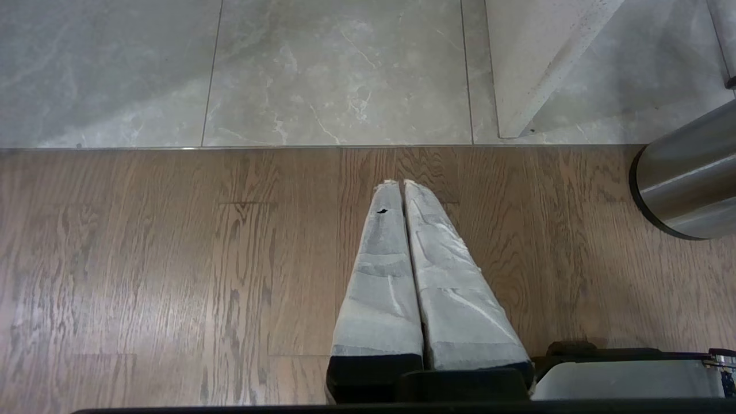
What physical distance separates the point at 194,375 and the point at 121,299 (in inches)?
8.75

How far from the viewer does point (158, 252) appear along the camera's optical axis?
2.579 feet

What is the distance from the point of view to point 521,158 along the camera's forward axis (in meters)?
0.83

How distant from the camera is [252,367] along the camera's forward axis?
72.6cm

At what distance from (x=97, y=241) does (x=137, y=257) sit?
0.328 ft

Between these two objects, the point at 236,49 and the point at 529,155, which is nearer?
the point at 529,155

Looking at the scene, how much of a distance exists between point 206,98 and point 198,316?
19.72 inches

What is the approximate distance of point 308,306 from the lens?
754mm

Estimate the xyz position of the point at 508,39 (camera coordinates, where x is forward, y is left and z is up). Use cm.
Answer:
(77.8, -29.6, 36.9)

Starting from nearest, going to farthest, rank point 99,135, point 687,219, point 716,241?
point 687,219
point 716,241
point 99,135

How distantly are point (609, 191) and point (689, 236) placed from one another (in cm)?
17.2

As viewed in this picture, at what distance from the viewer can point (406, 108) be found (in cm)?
87.1

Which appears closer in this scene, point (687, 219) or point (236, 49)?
point (687, 219)

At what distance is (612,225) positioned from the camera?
78.7 centimetres

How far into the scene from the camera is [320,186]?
0.82 m

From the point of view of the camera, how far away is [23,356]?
73.7 cm

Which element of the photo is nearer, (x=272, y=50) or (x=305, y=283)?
(x=305, y=283)

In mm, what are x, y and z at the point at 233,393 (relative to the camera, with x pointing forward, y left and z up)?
(715, 256, -340)

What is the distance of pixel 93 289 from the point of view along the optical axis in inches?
30.31

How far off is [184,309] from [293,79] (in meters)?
0.57

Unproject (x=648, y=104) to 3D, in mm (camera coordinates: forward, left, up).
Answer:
(859, -652, 258)

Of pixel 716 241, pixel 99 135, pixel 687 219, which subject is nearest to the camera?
pixel 687 219

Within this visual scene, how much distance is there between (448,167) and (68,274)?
0.84m
